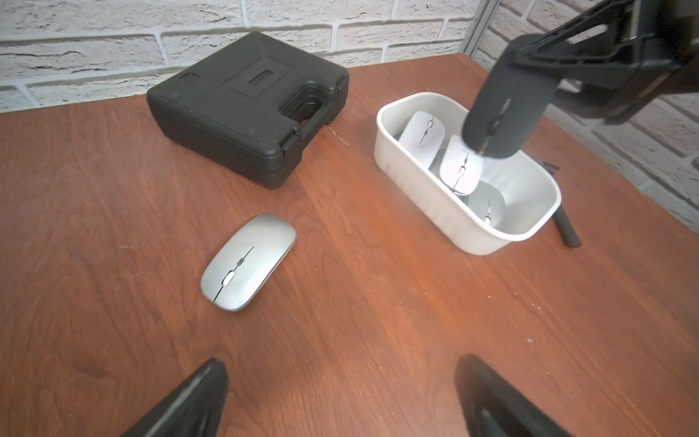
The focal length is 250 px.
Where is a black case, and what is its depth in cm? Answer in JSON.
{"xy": [234, 108], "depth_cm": 30.6}
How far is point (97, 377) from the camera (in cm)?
20.5
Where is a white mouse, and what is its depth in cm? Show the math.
Position in the image: (421, 138)
Opposite edges: (405, 128), (439, 148)
Apparent span = √((439 − 405)² + (148 − 128)²) = 39 px
Physical span ≈ 5.8 cm
Depth = focal length × physical span / apparent span = 250 × 5.8 / 39 = 37.2 cm
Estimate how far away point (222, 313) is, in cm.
24.5
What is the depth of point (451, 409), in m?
0.233
